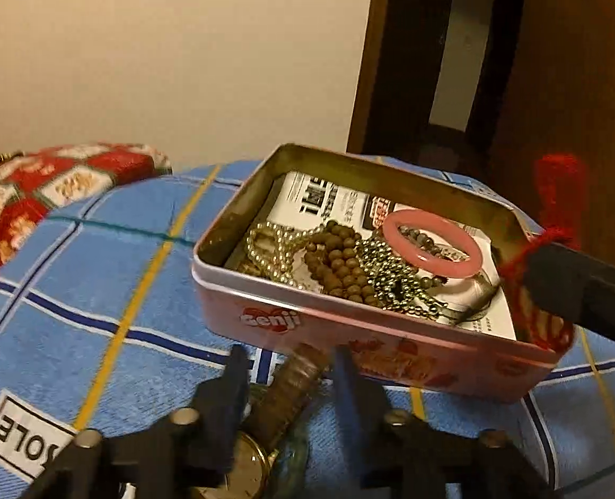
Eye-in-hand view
Camera distance of the spot at (78, 348) in cm? Answer: 13.3 cm
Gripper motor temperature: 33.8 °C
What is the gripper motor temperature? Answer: The gripper motor temperature is 33.8 °C.
How far back from the lens is the blue checked cloth at (72, 303) in cm? Answer: 15.0 cm
Would the spot at (464, 116) be more than 200 cm from the camera in this shot? Return a boolean. Answer: true
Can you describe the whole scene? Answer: An open tin holding strings of beads, a pink ring-shaped bangle and some printed paper sits on a blue cloth with yellow, white and dark lines. In front of it, a dark gripper is around a gold-coloured watch, and something red and knotted is at the right. Behind are a red patterned fabric, a pale wall and a dark doorway.
What is the depth value of the open pink tin at (337, 330) in cm? Answer: 13.6 cm
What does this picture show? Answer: It shows an open pink tin of beads and jewellery on a blue checked cloth, with a robot gripper reaching around a watch in front of it.
